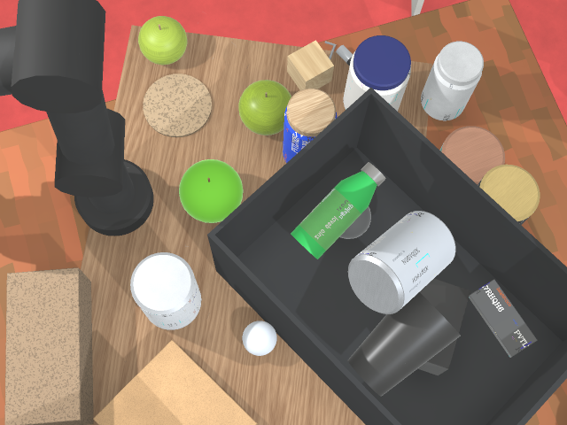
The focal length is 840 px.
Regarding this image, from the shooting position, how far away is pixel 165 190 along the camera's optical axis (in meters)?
1.116

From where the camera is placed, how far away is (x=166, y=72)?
116.9cm

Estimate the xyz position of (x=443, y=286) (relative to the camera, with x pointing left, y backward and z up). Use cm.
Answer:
(-19.4, -101.1, -9.0)

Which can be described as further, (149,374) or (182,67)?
(182,67)

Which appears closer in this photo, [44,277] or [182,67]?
[44,277]

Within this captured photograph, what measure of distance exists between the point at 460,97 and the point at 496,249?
206 mm

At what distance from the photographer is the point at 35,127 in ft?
3.742

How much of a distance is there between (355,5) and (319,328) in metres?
1.216

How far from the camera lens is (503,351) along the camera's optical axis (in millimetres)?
1056

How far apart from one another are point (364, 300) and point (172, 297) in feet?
0.725

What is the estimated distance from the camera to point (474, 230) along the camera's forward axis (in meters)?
1.028

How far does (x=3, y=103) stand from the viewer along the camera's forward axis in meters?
1.975

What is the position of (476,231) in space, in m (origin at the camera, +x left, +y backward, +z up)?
(-0.237, -1.025, -0.023)

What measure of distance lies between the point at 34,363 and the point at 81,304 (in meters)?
0.085

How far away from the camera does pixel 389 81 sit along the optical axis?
1.034 metres

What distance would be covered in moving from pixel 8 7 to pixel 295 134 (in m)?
1.310

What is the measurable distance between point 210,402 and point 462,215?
38.0 cm

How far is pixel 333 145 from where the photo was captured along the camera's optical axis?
1.029 metres

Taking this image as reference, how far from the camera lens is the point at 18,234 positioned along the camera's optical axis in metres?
1.094

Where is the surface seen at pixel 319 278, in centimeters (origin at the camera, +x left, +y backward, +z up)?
(-4.6, -108.0, -8.5)
